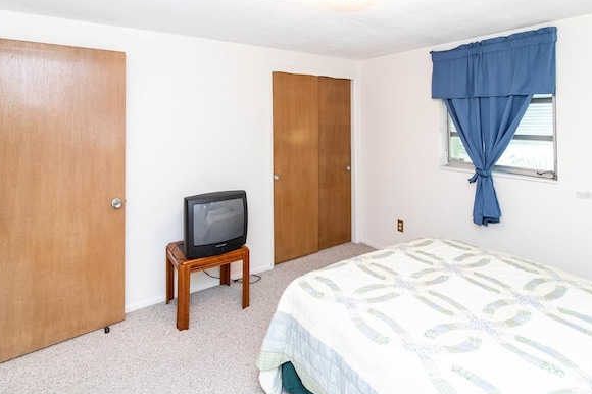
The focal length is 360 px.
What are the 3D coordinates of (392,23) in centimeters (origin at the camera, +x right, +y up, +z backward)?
(71, 127, -269)

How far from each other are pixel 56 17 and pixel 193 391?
100 inches

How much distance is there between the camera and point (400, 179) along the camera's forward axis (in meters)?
3.98

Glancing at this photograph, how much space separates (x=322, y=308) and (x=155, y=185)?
6.15 ft

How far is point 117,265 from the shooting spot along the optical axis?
262 cm

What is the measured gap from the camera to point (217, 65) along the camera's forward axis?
316 centimetres

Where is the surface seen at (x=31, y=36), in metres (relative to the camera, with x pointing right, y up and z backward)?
(-1.74, 1.05, -2.33)

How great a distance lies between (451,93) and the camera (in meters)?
3.29

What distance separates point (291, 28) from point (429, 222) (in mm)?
2302

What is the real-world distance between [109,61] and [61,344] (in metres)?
1.95

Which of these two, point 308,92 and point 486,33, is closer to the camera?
point 486,33

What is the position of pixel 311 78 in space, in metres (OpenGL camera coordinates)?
(0.17, 1.28, -3.91)

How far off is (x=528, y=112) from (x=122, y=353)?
11.4 ft

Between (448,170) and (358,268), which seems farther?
(448,170)

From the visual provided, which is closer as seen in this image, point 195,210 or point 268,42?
point 195,210

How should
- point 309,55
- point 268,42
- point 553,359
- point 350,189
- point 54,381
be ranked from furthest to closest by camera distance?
1. point 350,189
2. point 309,55
3. point 268,42
4. point 54,381
5. point 553,359

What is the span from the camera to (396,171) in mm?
4018

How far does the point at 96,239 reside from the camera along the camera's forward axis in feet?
8.21

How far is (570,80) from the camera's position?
2.61 meters

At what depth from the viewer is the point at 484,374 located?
1.22m

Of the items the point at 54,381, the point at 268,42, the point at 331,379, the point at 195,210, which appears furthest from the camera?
the point at 268,42

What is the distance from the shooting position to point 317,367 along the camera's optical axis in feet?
5.29

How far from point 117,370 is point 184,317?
544 mm
